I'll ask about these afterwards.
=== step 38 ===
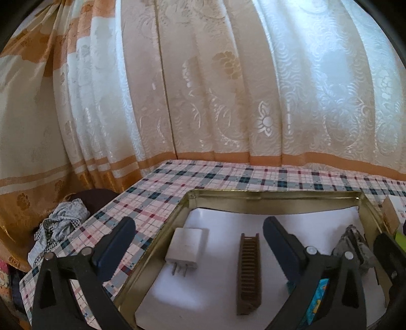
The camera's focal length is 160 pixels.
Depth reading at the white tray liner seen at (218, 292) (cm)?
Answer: 12.3 centimeters
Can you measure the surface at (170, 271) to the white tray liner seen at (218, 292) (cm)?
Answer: 6.1 centimeters
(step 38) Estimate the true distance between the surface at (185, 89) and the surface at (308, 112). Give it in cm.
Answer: 31.0 centimeters
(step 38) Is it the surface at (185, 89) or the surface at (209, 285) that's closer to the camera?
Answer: the surface at (209, 285)
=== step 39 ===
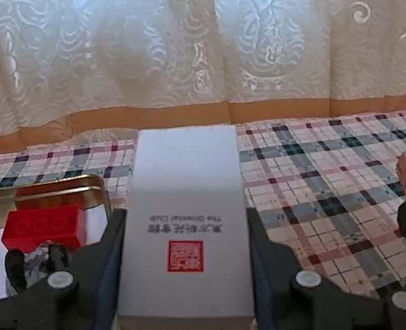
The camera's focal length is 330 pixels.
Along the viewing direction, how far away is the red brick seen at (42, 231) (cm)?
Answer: 21.8 centimeters
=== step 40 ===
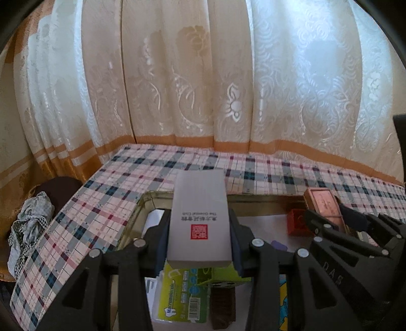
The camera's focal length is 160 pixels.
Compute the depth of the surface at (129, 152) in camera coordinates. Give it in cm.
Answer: 39.5 centimeters
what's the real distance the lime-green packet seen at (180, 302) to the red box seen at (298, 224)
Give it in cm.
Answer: 16.4 centimeters
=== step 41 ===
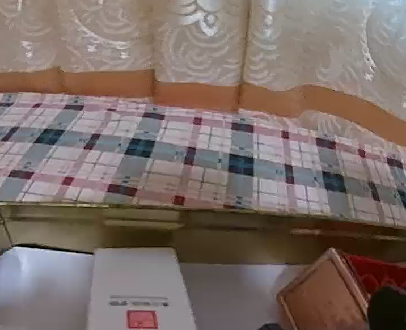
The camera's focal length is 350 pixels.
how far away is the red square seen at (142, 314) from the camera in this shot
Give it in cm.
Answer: 11.8 centimeters
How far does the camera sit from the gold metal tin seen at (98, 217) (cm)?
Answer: 16.7 centimeters
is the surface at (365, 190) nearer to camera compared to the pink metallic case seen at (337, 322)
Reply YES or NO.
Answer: NO
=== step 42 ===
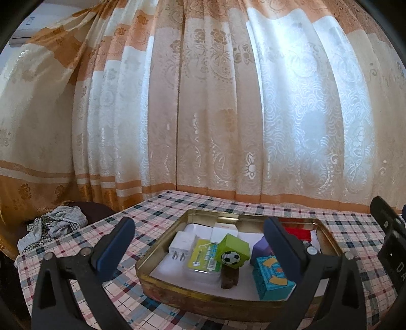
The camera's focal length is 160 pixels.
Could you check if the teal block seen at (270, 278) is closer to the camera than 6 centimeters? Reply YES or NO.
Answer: NO
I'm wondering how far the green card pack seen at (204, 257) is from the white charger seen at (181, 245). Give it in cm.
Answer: 5.1 centimeters
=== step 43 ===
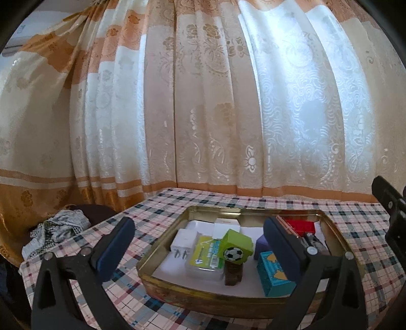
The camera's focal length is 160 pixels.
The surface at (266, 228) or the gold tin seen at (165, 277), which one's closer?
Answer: the surface at (266, 228)
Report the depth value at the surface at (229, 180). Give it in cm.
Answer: 49.9 centimeters
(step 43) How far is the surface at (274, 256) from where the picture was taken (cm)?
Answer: 16.8 centimeters
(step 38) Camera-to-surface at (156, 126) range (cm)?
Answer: 44.8 centimeters
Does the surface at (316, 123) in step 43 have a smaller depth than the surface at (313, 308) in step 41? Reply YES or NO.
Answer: NO
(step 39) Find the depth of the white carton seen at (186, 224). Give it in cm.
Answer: 10.4 centimeters
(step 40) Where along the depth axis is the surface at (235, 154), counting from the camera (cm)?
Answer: 35.0 centimeters
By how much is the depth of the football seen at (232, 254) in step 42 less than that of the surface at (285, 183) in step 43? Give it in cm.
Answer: 25.2 centimeters
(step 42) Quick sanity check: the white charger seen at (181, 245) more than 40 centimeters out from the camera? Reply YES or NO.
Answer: NO
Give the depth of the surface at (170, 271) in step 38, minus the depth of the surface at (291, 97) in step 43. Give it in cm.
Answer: -22.0 centimeters
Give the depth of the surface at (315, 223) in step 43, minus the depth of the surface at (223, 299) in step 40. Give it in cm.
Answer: 12.9 centimeters
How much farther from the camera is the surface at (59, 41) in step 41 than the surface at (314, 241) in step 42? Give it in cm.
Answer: 8.8 centimeters
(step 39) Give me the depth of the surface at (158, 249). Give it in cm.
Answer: 9.8 centimeters
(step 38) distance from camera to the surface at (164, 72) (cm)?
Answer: 35.7 centimeters
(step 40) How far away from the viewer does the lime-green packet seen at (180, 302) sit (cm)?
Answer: 10.3 centimeters
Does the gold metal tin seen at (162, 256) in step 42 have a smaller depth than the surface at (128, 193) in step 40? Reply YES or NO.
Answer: YES
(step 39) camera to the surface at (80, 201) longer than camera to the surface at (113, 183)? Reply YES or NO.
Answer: NO
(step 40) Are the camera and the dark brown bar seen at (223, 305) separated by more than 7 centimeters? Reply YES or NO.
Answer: YES
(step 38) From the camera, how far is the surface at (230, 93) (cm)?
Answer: 33.3 centimeters
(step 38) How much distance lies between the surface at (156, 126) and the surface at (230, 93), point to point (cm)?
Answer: 23.9 centimeters
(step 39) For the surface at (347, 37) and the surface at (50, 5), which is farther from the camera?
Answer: the surface at (347, 37)
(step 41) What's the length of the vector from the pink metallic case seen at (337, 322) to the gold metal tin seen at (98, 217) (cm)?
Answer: 13.0 centimeters
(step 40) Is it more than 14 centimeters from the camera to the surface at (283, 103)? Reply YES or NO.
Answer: YES
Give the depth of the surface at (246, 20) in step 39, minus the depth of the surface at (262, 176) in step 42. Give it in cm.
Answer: -8.0 centimeters
